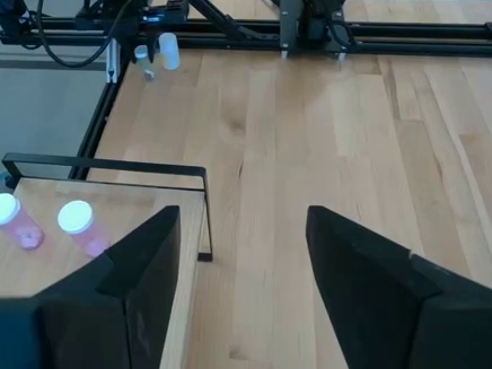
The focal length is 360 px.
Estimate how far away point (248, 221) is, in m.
0.50
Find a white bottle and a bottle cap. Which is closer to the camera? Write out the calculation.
White bottle: pixel (168, 40), depth ≈ 65.7 cm
Bottle cap: pixel (76, 217), depth ≈ 28.3 cm
Comparison: 28.3 < 65.7
Closer: bottle cap
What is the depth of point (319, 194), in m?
0.52
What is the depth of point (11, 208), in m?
0.29
